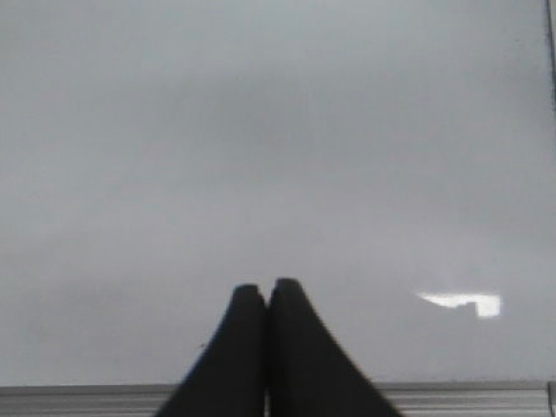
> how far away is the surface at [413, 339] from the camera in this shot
20.4 centimeters
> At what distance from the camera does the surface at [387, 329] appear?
20.5 centimeters
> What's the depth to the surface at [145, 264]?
21.2 centimeters
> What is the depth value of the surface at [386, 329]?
20.5 centimeters
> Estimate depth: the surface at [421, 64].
20.7 centimeters
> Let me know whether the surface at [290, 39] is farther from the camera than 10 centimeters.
yes
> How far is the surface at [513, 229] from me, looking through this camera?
20.4 centimeters
